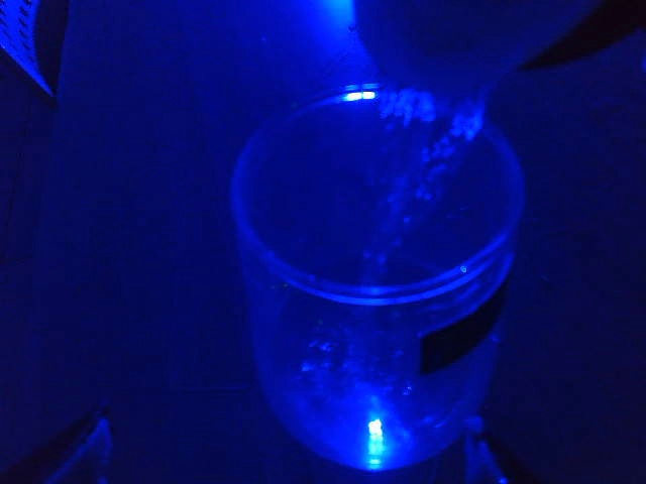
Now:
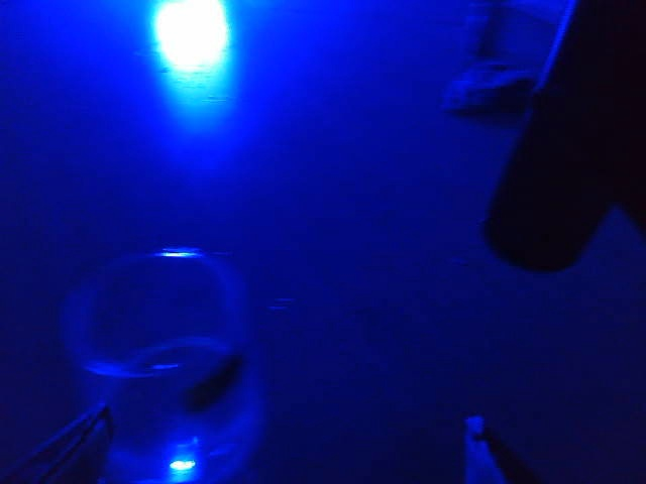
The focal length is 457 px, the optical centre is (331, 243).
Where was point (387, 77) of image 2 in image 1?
out of view
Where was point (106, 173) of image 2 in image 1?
[256, 52]
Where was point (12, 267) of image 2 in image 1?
[165, 150]
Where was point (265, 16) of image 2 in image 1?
out of view
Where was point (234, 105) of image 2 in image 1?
out of view
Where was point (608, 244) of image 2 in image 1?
out of view
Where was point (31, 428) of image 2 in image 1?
[180, 317]
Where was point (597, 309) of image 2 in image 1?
out of view
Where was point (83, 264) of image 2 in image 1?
[232, 150]
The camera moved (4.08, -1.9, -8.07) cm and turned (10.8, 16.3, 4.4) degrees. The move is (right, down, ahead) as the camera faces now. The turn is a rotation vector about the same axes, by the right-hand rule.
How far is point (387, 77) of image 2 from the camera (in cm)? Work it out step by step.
In image 1: out of view, so can't triangulate
Depth ≈ 88.6 cm
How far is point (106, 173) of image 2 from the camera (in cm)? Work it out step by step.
In image 1: (256, 52)
Lens distortion: small
With the camera's turn undone = (256, 52) rotated by (-10.8, -16.3, -4.4) degrees = (109, 146)
Parallax in y = 146 - 173 = -27 px
Pixels from centre = 146 - 243 = -97 px
Depth = (focal length × move down - pixels from centre × move ahead) / parallax = (457 × (-1.9) - (-97) × (-8.07)) / (-27) = (-868.3 - 782.79) / (-27) = -1651.09 / (-27) = 61.2 cm
